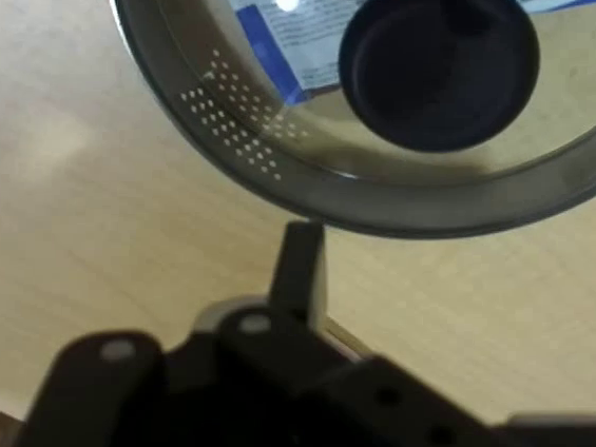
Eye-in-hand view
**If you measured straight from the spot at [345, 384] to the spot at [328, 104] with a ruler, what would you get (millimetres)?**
Approximately 221 mm.

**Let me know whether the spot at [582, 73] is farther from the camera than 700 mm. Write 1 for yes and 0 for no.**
0

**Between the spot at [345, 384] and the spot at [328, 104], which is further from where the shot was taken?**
The spot at [328, 104].

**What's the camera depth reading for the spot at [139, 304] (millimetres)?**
Approximately 398 mm.

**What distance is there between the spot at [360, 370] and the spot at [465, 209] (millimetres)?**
Approximately 234 mm.

